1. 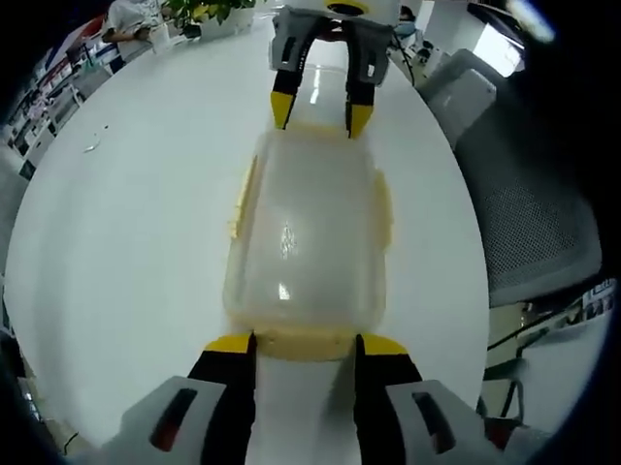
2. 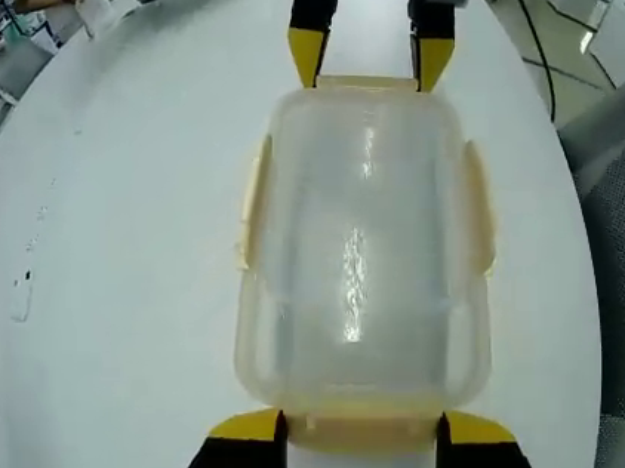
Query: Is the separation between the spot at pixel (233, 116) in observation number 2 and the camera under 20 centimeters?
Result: No.
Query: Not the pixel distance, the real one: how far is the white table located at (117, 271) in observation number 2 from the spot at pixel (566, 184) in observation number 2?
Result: 42.1 centimeters or so.
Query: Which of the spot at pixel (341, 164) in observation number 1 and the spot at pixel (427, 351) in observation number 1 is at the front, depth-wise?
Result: The spot at pixel (427, 351) in observation number 1 is closer.
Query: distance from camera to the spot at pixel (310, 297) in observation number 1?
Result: The depth is 13.2 centimeters.
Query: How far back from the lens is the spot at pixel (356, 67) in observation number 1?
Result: Depth: 12.4 centimeters.
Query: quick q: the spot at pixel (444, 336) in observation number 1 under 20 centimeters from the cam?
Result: Yes.
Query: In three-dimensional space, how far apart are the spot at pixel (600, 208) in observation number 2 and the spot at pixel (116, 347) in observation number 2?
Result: Around 46.9 centimeters, point to point.
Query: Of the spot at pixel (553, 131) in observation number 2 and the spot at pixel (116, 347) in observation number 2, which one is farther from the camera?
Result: The spot at pixel (553, 131) in observation number 2 is further.
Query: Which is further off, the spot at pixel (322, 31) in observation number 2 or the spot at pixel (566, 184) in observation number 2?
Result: The spot at pixel (566, 184) in observation number 2.
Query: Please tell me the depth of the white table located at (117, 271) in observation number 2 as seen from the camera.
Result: It's 24.3 centimeters away.
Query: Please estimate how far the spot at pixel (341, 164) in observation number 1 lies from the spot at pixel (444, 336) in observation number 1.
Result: 18.4 centimeters
